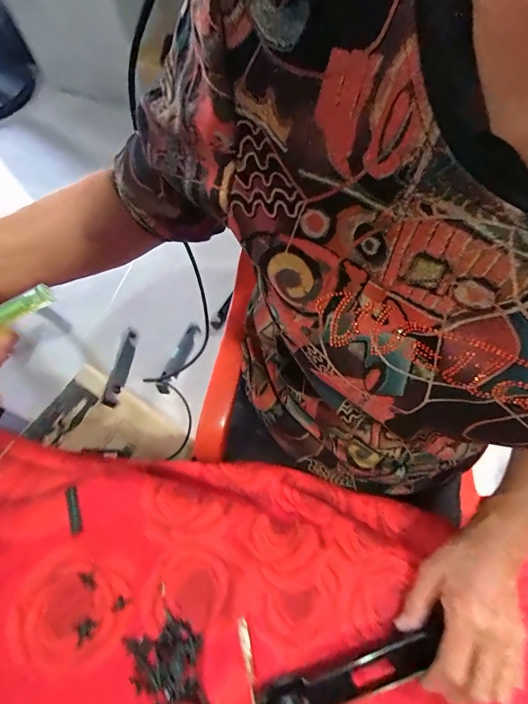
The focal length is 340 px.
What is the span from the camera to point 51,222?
272 millimetres

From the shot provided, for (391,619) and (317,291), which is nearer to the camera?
(317,291)

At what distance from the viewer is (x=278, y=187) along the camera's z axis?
195 mm

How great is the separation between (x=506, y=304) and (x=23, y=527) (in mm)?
443

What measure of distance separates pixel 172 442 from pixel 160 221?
1.682 feet

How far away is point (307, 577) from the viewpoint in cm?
31.9

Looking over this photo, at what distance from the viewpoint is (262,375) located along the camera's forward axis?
37.6cm

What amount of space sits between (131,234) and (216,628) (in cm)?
37.2

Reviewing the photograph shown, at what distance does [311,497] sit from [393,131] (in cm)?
33.7

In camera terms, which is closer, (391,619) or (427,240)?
(427,240)

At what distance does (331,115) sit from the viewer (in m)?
0.16

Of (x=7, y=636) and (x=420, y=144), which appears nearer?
(x=420, y=144)

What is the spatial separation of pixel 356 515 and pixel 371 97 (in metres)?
0.36

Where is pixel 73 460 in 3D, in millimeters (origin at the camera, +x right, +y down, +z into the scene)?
(-203, 116, 364)

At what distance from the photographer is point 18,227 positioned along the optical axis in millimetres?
250

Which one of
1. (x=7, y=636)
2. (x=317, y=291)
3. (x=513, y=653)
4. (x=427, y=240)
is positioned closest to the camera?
(x=427, y=240)

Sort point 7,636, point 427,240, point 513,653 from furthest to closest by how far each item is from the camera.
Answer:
point 7,636, point 513,653, point 427,240

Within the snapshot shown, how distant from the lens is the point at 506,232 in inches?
5.76

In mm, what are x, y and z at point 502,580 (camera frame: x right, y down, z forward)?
(198, 189, 283)

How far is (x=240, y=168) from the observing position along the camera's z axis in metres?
0.20

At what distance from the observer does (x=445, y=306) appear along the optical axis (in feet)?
0.60

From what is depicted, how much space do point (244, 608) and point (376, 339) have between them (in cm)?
27.5

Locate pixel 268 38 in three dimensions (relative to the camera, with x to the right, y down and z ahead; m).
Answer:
(0.002, -0.140, 0.152)
